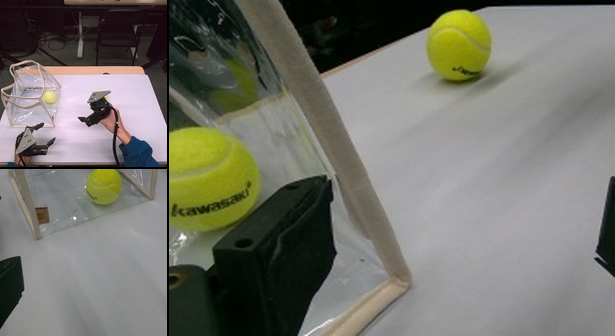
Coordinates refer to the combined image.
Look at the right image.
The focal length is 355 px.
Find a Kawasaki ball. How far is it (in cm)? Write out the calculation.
Position in the image: (197, 178)
Endpoints: (197, 127), (197, 230)
Apparent size = 230 − 127 = 103 px
True size ≈ 6.3 cm
Distance from the camera = focal length × true size / apparent size = 355 × 6.3 / 103 = 21.7 cm
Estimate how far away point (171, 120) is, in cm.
28.2
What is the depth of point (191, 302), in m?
0.063
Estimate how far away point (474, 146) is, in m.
0.271
